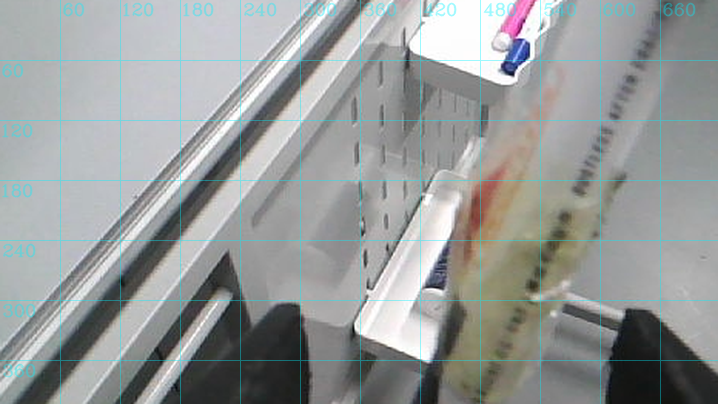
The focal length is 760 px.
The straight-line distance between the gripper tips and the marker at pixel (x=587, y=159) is 3.7 cm.
